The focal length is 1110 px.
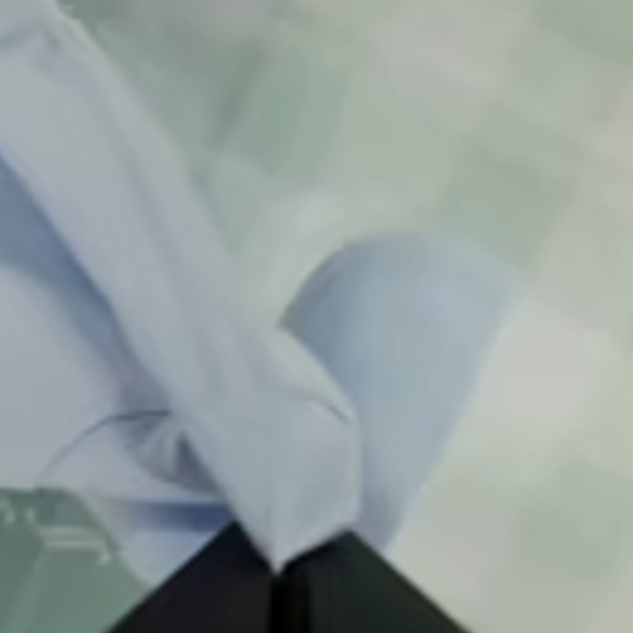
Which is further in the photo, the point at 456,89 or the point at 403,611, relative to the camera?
the point at 456,89

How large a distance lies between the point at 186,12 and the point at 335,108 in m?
0.06

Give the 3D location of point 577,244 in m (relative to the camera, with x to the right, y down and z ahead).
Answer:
(0.088, -0.024, 0.376)

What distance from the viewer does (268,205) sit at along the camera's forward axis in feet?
1.20

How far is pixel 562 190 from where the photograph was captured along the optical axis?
37.2 cm

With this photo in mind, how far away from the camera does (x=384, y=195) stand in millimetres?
368

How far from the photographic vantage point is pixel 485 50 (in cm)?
36.0

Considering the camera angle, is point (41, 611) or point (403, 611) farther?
point (41, 611)

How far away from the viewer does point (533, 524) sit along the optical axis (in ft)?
1.30

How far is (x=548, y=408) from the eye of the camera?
388mm

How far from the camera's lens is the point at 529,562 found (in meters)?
0.40

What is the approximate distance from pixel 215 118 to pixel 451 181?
81mm

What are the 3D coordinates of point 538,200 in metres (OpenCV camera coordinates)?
(0.074, -0.039, 0.372)

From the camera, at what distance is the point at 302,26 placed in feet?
1.16

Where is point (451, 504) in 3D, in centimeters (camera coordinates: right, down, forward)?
(4.8, 6.7, 39.4)

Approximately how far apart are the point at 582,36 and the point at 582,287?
8.3 centimetres

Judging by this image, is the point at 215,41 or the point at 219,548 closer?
the point at 219,548

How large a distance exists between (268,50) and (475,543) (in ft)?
0.61

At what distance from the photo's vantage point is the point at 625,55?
364 mm

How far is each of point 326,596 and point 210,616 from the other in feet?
0.06
